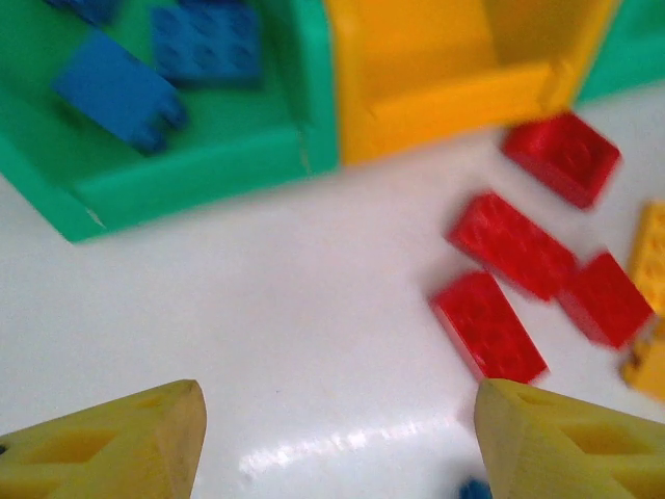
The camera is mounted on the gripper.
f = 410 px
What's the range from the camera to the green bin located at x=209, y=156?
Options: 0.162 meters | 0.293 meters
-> 0.162 meters
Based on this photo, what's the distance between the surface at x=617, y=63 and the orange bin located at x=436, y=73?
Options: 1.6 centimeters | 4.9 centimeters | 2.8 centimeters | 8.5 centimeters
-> 8.5 centimeters
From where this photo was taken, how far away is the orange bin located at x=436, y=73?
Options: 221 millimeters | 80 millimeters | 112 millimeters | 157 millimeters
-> 221 millimeters
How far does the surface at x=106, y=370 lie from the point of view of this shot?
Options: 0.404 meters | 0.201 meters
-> 0.201 meters
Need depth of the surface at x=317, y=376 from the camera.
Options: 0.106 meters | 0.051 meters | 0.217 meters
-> 0.217 meters
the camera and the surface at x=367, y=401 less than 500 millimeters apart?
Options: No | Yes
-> Yes
